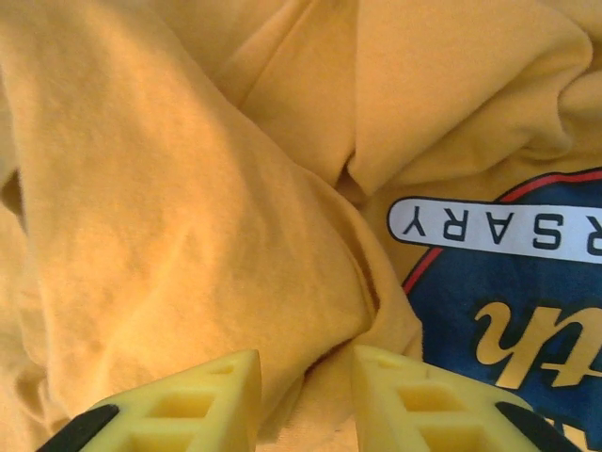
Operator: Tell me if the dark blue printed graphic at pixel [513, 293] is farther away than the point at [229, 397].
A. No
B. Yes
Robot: B.
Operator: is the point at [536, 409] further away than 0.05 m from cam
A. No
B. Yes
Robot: B.
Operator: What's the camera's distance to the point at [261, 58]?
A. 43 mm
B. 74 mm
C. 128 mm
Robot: C.
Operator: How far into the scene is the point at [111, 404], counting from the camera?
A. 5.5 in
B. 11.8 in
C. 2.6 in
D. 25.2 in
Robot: C.
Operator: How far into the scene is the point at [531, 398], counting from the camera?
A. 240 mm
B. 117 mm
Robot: B.
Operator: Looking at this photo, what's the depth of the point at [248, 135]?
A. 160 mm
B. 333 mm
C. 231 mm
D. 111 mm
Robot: D.
